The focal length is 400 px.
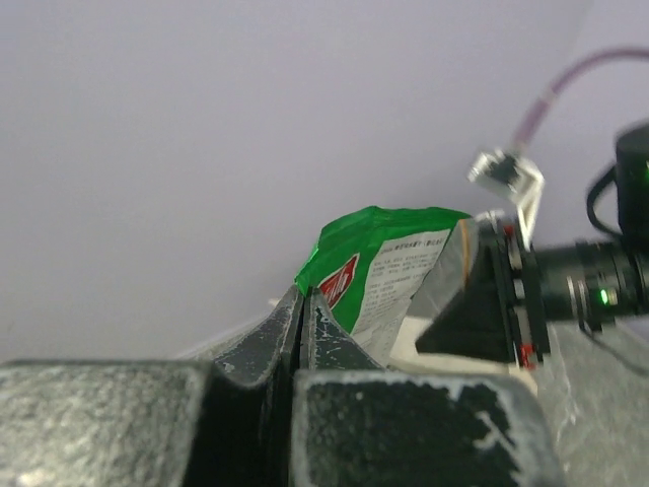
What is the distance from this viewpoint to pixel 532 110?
27.27 inches

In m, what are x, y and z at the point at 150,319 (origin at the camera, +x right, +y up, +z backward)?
(-0.260, -0.110, -0.595)

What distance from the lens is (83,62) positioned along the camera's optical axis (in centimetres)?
33.7

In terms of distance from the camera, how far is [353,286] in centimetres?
16.8

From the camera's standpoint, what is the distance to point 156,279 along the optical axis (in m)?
0.547

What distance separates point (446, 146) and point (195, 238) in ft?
1.395

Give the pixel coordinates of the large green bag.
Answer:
(389, 253)

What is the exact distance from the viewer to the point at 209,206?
50.6cm

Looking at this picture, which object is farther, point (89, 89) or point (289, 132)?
point (289, 132)

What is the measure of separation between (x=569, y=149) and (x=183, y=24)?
2.150ft

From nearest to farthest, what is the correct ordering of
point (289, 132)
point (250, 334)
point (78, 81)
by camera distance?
point (250, 334) → point (78, 81) → point (289, 132)

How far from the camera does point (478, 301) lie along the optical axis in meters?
0.301

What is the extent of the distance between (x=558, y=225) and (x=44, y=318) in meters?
0.873

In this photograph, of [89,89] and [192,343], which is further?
[192,343]

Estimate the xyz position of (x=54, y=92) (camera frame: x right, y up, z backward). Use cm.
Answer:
(-23.4, 13.3, -34.2)

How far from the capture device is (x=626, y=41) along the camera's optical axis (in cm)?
55.5

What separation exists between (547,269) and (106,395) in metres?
0.293

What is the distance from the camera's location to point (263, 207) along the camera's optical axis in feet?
1.815
